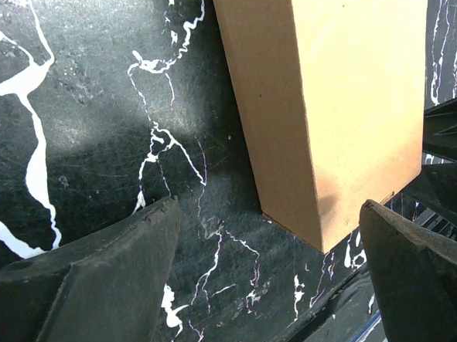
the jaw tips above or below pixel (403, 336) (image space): above
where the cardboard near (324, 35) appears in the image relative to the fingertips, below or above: above
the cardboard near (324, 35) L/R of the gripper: right
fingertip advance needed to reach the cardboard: 3.3 cm
